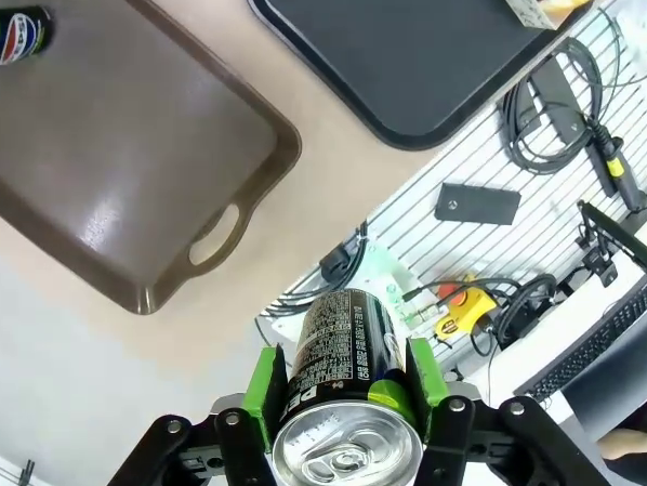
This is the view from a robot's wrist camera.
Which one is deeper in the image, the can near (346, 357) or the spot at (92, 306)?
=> The spot at (92, 306).
